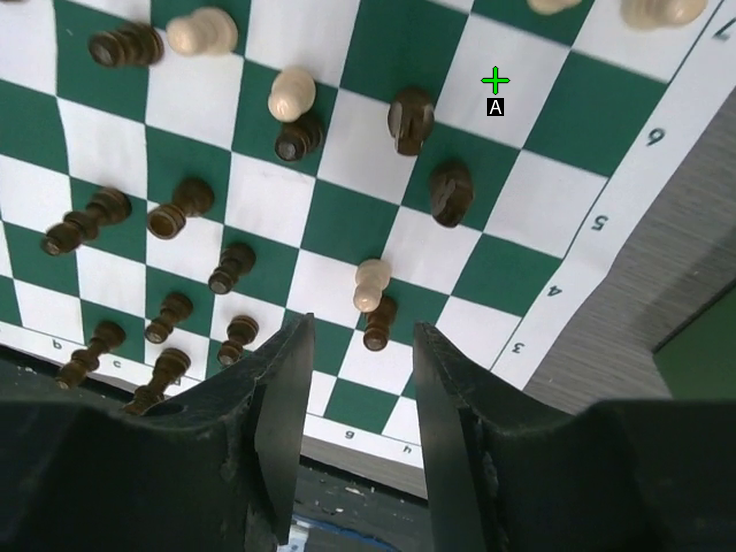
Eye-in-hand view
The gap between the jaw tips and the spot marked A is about 4.0 inches.
